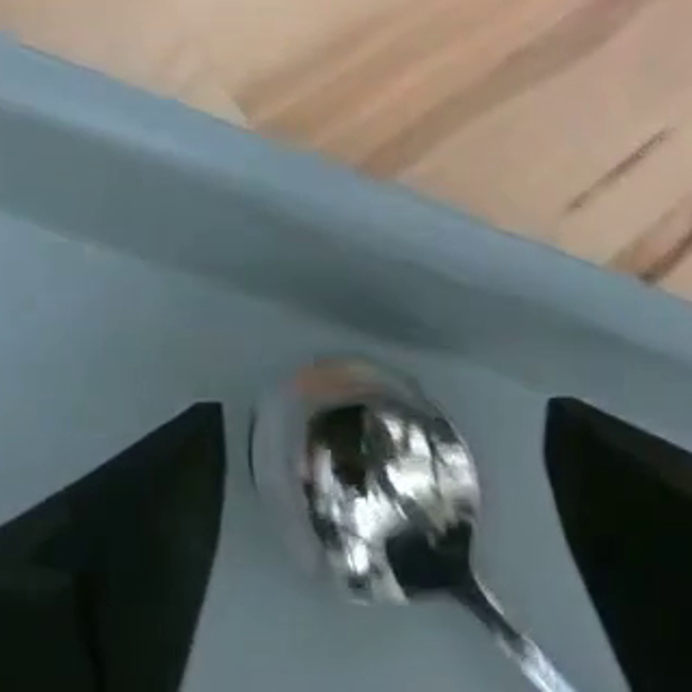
- How far off is the silver spoon at column 364, row 472 from the hand's fingertips?
- 8 millimeters
